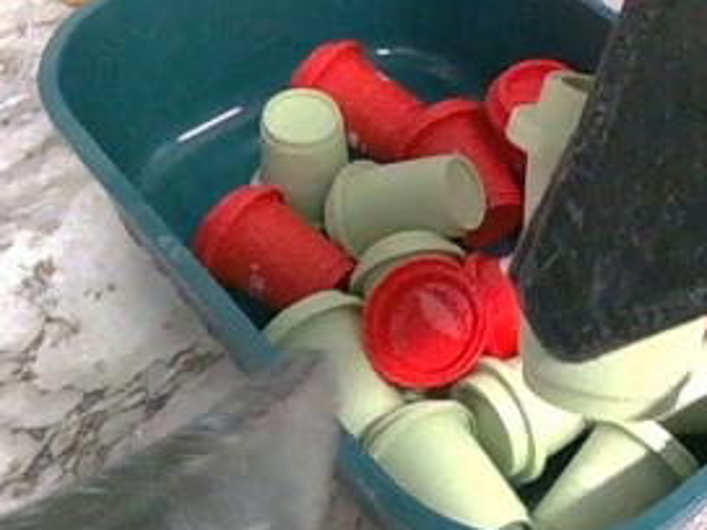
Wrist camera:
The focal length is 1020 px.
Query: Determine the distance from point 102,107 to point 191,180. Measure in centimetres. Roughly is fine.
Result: Approximately 4 cm.
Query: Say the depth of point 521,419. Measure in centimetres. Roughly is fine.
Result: Roughly 27 cm from the viewpoint.
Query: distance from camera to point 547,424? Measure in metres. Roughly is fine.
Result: 0.27 m from the camera.
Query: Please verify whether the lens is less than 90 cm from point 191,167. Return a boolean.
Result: True
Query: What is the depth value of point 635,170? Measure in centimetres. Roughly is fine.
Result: It's 12 cm away.
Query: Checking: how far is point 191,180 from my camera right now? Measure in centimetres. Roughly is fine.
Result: 37 cm.
